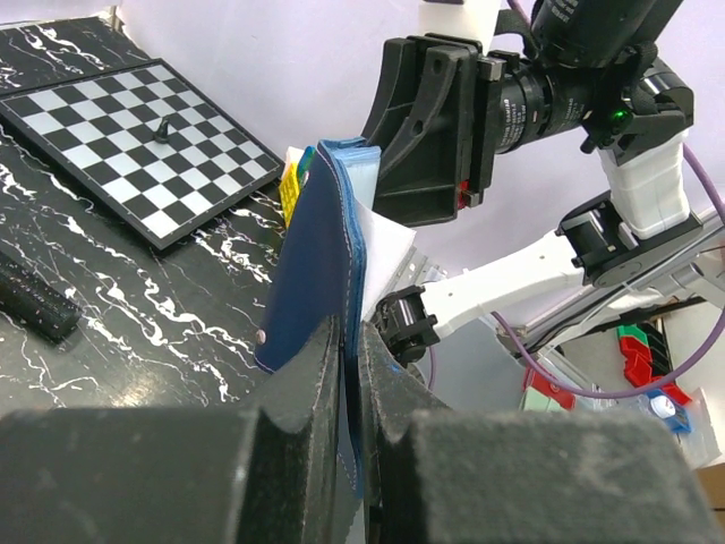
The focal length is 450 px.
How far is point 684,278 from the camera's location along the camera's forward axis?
680mm

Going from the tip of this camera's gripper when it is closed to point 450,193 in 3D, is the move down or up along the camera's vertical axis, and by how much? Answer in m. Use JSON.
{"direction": "up", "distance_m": 0.070}

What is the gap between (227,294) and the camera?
619 millimetres

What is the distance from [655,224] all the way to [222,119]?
0.687 metres

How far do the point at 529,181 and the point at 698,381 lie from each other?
107.19 inches

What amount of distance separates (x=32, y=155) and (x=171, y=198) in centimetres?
18.3

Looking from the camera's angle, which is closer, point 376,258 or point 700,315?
point 376,258

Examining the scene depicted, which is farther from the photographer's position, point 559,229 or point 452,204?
point 559,229

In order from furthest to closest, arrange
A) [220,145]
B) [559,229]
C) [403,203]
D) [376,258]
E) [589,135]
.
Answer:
[220,145] > [559,229] > [589,135] > [403,203] > [376,258]

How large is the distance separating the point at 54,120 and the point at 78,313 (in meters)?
0.312

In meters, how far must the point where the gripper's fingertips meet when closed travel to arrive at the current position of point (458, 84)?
0.161

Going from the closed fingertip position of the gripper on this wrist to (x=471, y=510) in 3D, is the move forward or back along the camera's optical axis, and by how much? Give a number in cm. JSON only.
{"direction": "back", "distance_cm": 11.6}

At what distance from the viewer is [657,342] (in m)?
2.997

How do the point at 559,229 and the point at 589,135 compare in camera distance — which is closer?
the point at 589,135

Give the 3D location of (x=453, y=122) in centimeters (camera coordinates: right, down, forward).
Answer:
(5.7, -8.7, 25.2)

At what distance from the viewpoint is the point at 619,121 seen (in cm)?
30.4

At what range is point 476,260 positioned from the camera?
856mm

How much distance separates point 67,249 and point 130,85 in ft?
1.126

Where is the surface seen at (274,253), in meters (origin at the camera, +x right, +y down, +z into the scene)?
(-0.126, -0.036, 0.706)

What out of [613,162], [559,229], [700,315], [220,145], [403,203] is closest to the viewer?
[403,203]

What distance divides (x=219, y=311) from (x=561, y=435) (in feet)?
1.965

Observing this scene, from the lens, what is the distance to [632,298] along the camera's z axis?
761 millimetres

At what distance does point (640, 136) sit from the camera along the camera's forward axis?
0.315 m

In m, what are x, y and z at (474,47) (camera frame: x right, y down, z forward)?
(0.066, -0.126, 0.243)

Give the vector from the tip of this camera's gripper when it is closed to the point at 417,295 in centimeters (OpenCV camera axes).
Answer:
(8.5, 0.7, 43.4)

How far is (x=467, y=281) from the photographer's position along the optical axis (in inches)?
22.38

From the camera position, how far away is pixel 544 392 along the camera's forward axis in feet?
2.642
